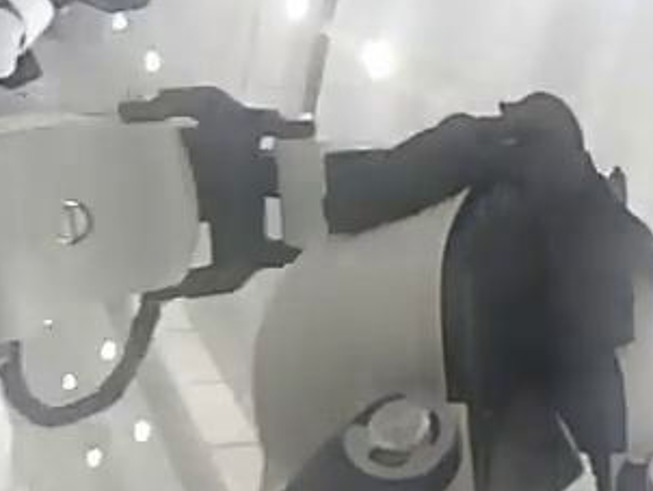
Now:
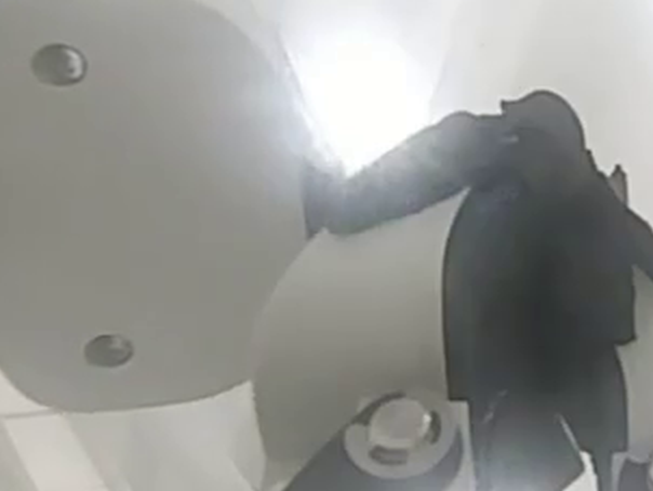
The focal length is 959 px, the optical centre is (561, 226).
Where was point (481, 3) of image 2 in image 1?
[638, 38]
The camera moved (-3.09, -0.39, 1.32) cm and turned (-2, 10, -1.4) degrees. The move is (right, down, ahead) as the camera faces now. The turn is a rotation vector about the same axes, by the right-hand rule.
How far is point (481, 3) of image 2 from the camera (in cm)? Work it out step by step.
Same point in image 1: (638, 38)
Lens distortion: small
Without the rotation = (638, 38) rotated by (2, -10, 1.4) degrees = (475, 3)
Parallax in x = 475 - 481 = -6 px, too small to triangulate
Depth ≈ 533.6 cm
